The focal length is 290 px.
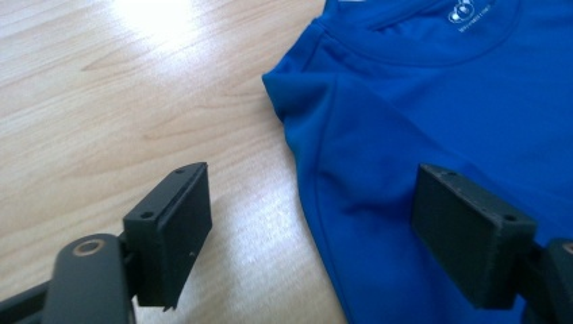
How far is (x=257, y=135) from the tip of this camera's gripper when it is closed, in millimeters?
32

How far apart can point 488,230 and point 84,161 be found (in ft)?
0.46

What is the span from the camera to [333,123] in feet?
0.34

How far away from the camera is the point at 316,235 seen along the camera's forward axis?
104mm

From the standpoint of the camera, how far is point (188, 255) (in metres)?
0.08

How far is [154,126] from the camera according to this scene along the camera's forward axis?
12.9cm

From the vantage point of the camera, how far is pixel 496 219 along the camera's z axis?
62mm

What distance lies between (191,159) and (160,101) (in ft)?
0.12

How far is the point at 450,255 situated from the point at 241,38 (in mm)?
138

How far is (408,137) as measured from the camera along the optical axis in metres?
0.11

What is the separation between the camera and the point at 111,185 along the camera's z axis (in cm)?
11.5

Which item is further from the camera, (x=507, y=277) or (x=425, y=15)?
(x=425, y=15)

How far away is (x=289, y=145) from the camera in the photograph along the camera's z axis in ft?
0.38

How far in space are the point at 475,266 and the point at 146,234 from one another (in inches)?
2.94

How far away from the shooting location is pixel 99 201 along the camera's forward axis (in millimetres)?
112

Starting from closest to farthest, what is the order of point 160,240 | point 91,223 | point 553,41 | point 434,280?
point 160,240 < point 434,280 < point 91,223 < point 553,41

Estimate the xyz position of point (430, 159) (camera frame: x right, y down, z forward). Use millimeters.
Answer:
(52, -1, 104)

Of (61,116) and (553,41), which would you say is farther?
(553,41)

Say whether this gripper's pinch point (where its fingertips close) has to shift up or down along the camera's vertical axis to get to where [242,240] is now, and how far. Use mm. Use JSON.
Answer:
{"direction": "down", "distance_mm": 22}

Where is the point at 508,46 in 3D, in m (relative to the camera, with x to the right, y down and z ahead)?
(0.115, -0.059, 0.149)

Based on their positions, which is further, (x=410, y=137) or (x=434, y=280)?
(x=410, y=137)

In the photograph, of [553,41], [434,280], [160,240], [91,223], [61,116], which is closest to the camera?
[160,240]

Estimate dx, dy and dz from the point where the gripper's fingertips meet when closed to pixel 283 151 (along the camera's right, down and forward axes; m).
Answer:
(-0.011, -0.011, 0.011)

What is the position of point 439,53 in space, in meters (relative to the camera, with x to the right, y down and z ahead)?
(0.076, -0.053, 0.143)

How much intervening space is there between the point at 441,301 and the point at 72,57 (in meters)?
0.19

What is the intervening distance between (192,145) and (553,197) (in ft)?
0.44

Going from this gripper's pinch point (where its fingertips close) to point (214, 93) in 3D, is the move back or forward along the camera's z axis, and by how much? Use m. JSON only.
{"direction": "forward", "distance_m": 0.025}
